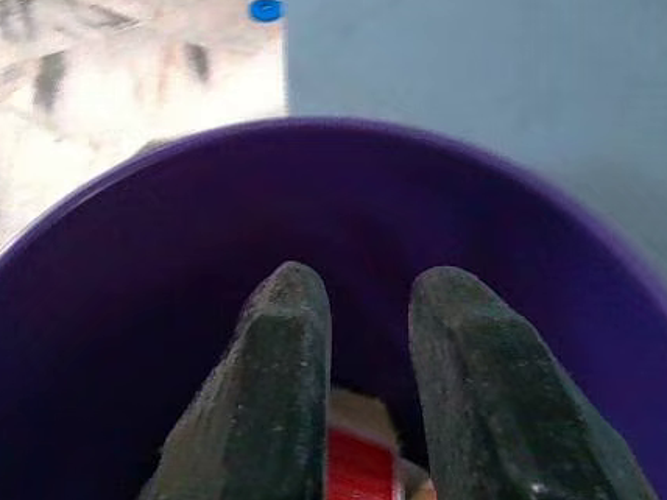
Input: From the camera, how far is pixel <491, 33>, in cm?
Output: 31
Input: From the camera, how far is pixel <89, 128>, in cm?
Output: 112
Input: From the camera, how far is pixel <647, 38>, in cm?
Output: 27
Input: From the camera, how far is pixel <374, 217>, in cm?
Output: 28
